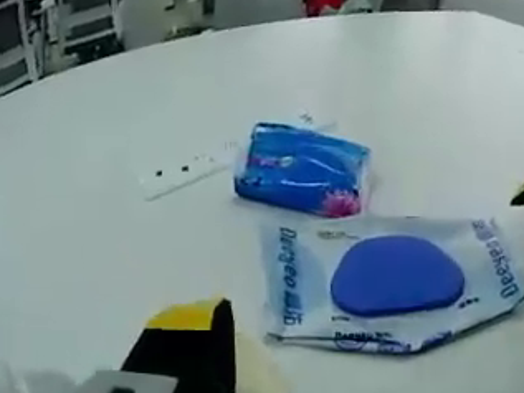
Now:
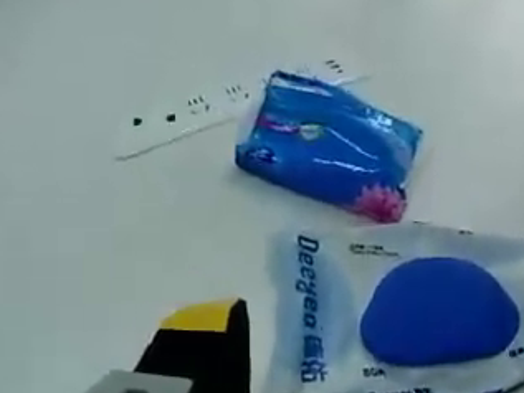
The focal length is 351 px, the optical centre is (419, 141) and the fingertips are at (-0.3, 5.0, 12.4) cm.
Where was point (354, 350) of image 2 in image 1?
[325, 303]
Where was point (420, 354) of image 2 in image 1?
[379, 305]
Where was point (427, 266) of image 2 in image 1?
[382, 243]
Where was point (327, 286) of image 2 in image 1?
[302, 260]
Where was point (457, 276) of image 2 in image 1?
[407, 248]
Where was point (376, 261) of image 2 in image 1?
[339, 242]
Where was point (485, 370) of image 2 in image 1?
[436, 318]
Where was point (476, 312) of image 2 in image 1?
[425, 274]
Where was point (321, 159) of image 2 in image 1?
[296, 181]
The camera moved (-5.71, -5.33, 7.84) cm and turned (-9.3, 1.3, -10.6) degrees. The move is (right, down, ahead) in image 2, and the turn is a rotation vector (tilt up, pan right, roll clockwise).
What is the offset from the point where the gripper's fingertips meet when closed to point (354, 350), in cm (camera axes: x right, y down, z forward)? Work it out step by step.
In image 1: (325, 303)
Lens distortion: too large to triangulate
Estimated depth ≈ 17.4 cm
Right of the camera ≈ -3.7 cm
Down from the camera ≈ 12.1 cm
From the fingertips = (right, down, depth) - fingertips = (-3.7, 12.1, 17.4) - (-0.3, 5.0, 12.4) = (-3.4, 7.1, 5.0) cm
Between the fingers? no
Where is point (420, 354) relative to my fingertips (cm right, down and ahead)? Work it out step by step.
In image 1: (379, 305)
Lens distortion: too large to triangulate
Estimated depth ≈ 18.2 cm
Right of the camera ≈ 0.1 cm
Down from the camera ≈ 12.8 cm
From the fingertips = (right, down, depth) - fingertips = (0.1, 12.8, 18.2) - (-0.3, 5.0, 12.4) = (0.4, 7.8, 5.8) cm
Between the fingers? no
